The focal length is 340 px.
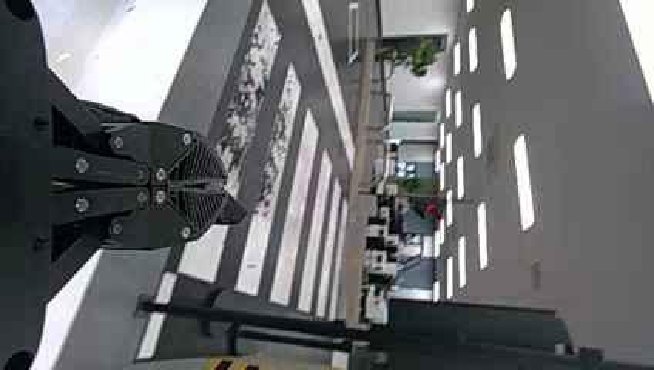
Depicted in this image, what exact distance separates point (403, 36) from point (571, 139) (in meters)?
7.822

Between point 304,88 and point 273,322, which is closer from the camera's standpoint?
point 273,322

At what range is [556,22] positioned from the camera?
3754mm

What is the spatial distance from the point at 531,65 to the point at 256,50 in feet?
12.217

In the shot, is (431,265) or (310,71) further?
(431,265)

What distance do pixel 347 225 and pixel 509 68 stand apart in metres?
4.071

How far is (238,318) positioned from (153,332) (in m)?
0.552

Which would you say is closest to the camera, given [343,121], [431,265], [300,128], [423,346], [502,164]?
[423,346]

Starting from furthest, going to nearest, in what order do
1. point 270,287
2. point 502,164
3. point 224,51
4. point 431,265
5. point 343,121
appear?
point 431,265, point 343,121, point 502,164, point 270,287, point 224,51

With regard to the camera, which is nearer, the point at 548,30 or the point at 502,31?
the point at 548,30

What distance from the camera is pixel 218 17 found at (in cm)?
215.6

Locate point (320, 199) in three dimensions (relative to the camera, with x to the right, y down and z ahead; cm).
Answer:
(-17.3, 22.9, 476.1)

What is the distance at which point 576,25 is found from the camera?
3276 millimetres

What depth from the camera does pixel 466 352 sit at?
1303 mm

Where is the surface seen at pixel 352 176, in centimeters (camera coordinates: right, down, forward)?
(43.0, -14.9, 717.5)

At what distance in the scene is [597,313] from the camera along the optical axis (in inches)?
102.48

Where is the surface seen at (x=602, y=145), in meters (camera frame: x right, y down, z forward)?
(2.183, -0.306, 2.684)

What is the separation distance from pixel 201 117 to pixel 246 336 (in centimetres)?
167.1

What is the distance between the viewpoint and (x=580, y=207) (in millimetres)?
2954

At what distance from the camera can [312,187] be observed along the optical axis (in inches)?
172.84

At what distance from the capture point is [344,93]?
6277 mm

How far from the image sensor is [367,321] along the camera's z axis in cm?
881.3

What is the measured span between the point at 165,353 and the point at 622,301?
2961 mm
